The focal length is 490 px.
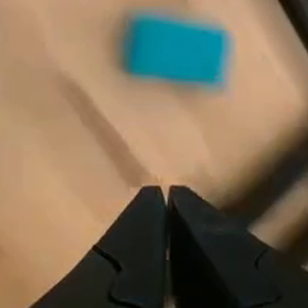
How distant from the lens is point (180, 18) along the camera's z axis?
31.2 cm

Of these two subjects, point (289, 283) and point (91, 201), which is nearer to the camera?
point (289, 283)

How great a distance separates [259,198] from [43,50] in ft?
0.575

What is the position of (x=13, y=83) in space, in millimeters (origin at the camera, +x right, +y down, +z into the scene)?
(-82, -41, 279)

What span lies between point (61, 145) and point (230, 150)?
4.60 inches

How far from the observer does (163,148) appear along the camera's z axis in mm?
321

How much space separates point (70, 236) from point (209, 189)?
99mm

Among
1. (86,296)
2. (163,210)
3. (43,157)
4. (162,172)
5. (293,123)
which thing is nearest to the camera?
(86,296)

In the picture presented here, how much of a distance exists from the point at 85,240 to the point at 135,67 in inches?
4.43

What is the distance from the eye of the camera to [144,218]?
0.291ft

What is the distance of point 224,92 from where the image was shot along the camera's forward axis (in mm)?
332

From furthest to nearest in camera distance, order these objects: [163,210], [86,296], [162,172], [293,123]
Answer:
[293,123], [162,172], [163,210], [86,296]

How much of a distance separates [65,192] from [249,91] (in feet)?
0.464

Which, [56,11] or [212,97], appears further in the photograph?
[212,97]

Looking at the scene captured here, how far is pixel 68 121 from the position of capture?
0.295 meters

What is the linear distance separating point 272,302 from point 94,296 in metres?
0.022

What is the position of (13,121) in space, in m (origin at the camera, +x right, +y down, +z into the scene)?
(-0.083, -0.019, 0.282)

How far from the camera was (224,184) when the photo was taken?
0.343m

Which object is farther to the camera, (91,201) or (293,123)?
(293,123)

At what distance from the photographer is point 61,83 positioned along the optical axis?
0.950 ft

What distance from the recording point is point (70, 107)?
29.4cm

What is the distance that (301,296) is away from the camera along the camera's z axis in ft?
0.208

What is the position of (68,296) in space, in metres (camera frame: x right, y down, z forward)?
(-0.011, 0.018, 0.062)
